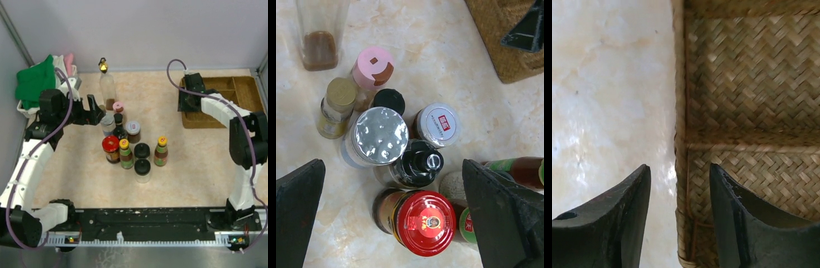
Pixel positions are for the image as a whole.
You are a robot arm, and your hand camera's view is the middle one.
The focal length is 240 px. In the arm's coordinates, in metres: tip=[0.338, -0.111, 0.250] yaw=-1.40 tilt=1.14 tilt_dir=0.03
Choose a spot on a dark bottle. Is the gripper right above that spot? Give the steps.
Dark bottle: at (418, 164)
Where the gripper would land: (348, 183)
Gap right in the image ≈ 0.064 m
Gap up in the image ≈ 0.015 m
Image right, in the arm's axes = (cos(yaw), sin(yaw)) = (cos(-1.40), sin(-1.40)) = (0.170, -0.985)
Image up, in the arm's axes = (-sin(yaw), cos(yaw)) = (0.985, 0.170)
Move = gap right · image right + gap up · image up = 0.064 · (0.170, -0.985) + 0.015 · (0.985, 0.170) = (0.026, -0.060) m
New position = tip + move = (0.338, -0.111) + (0.026, -0.060) = (0.364, -0.171) m
Length of the move = √(0.026² + (-0.060)²) = 0.065 m
Lined up (within 0.02 m)? 0.065 ≥ 0.02, so no
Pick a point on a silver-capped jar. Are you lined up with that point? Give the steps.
Silver-capped jar: at (380, 135)
Where the gripper would land: (348, 183)
Gap right in the image ≈ 0.013 m
Gap up in the image ≈ 0.038 m
Image right, in the arm's axes = (cos(yaw), sin(yaw)) = (cos(-1.40), sin(-1.40)) = (0.170, -0.985)
Image up, in the arm's axes = (-sin(yaw), cos(yaw)) = (0.985, 0.170)
Move = gap right · image right + gap up · image up = 0.013 · (0.170, -0.985) + 0.038 · (0.985, 0.170) = (0.040, -0.006) m
New position = tip + move = (0.338, -0.111) + (0.040, -0.006) = (0.378, -0.117) m
Length of the move = √(0.040² + (-0.006)²) = 0.040 m
Lined up (within 0.02 m)? 0.040 ≥ 0.02, so no
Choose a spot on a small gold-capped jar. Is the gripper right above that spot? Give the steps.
Small gold-capped jar: at (338, 100)
Where the gripper would land: (348, 183)
Gap right in the image ≈ -0.030 m
Gap up in the image ≈ 0.069 m
Image right, in the arm's axes = (cos(yaw), sin(yaw)) = (cos(-1.40), sin(-1.40)) = (0.170, -0.985)
Image up, in the arm's axes = (-sin(yaw), cos(yaw)) = (0.985, 0.170)
Move = gap right · image right + gap up · image up = -0.030 · (0.170, -0.985) + 0.069 · (0.985, 0.170) = (0.063, 0.041) m
New position = tip + move = (0.338, -0.111) + (0.063, 0.041) = (0.401, -0.070) m
Length of the move = √(0.063² + 0.041²) = 0.075 m
Lined up (within 0.02 m)? 0.075 ≥ 0.02, so no
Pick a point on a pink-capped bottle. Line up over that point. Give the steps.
Pink-capped bottle: at (373, 68)
Where the gripper would land: (348, 183)
Gap right in the image ≈ 0.011 m
Gap up in the image ≈ 0.133 m
Image right, in the arm's axes = (cos(yaw), sin(yaw)) = (cos(-1.40), sin(-1.40)) = (0.170, -0.985)
Image up, in the arm's axes = (-sin(yaw), cos(yaw)) = (0.985, 0.170)
Move = gap right · image right + gap up · image up = 0.011 · (0.170, -0.985) + 0.133 · (0.985, 0.170) = (0.133, 0.012) m
New position = tip + move = (0.338, -0.111) + (0.133, 0.012) = (0.471, -0.099) m
Length of the move = √(0.133² + 0.012²) = 0.134 m
Already lined up (within 0.02 m)? 0.134 ≥ 0.02, so no
